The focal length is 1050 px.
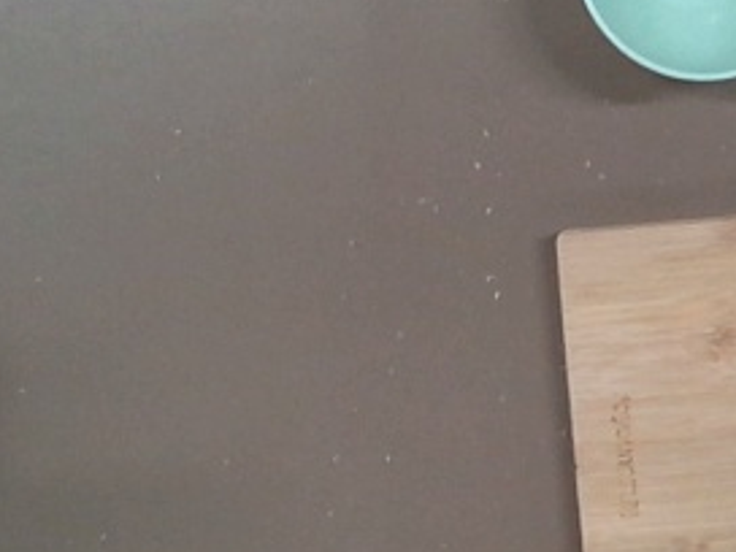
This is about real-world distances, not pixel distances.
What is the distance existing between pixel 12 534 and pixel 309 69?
0.316 metres

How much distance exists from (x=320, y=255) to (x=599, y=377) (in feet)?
0.526

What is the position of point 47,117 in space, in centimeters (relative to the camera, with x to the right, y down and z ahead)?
(-16.5, -8.3, 58.4)

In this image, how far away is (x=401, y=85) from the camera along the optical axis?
54.3 cm

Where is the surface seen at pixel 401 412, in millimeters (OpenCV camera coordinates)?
(20, 74, 573)

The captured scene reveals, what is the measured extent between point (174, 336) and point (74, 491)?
0.110 metres

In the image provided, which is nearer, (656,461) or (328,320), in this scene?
(656,461)

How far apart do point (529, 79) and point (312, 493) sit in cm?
25.5

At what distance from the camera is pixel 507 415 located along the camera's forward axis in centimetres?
56.1

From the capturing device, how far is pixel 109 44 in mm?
570

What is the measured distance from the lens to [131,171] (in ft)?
1.901

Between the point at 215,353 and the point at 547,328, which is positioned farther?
the point at 215,353

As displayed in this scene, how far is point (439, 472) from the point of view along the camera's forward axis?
0.574 m

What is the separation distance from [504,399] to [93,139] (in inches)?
10.12

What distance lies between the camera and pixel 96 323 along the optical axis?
1.964 feet

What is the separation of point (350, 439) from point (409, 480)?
39 mm

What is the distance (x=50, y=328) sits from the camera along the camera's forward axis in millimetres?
604

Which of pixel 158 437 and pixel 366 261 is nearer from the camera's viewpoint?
pixel 366 261

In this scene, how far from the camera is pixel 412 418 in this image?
57.2 cm

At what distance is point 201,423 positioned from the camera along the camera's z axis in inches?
23.47

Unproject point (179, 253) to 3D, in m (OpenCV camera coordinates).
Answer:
(-0.098, -0.012, 0.582)
